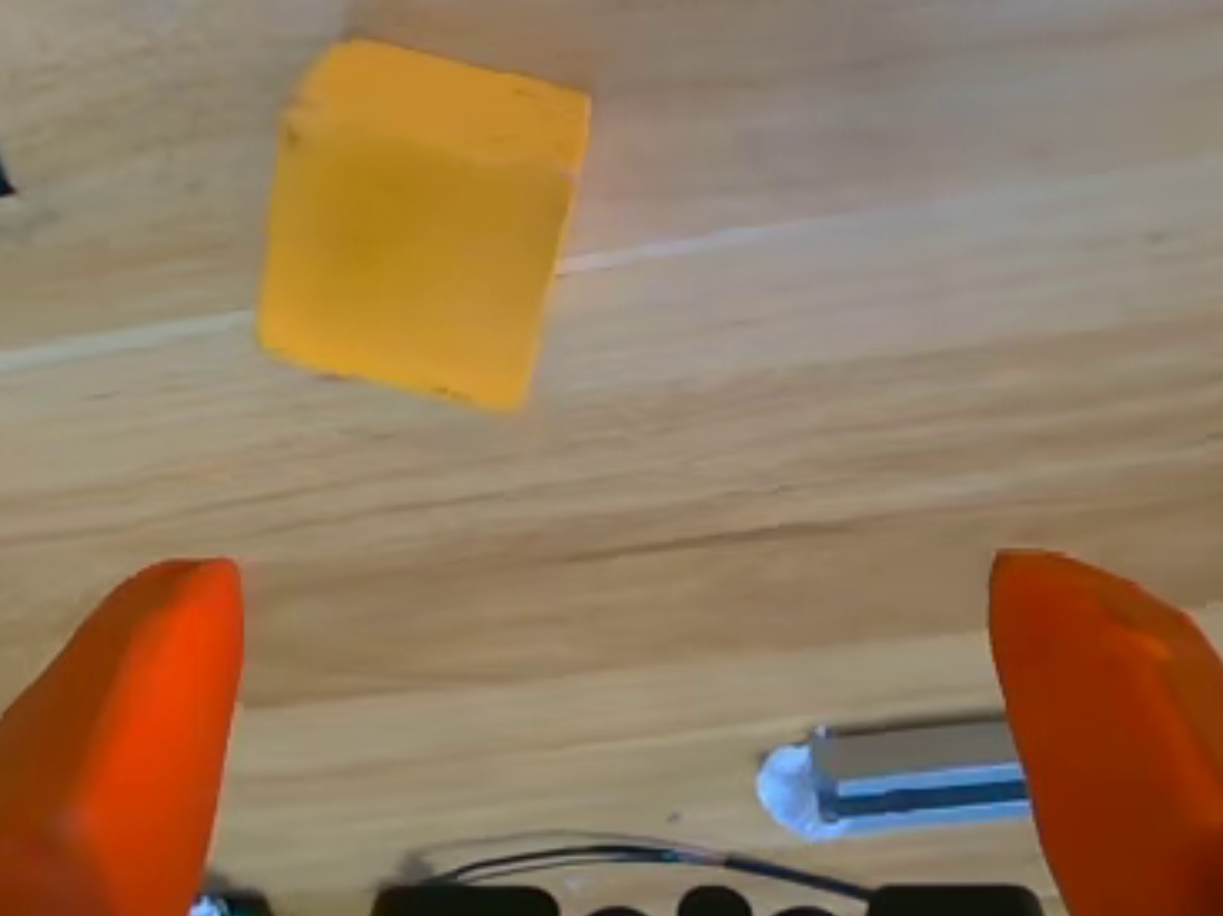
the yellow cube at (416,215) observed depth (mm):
177
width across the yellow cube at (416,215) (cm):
4.0
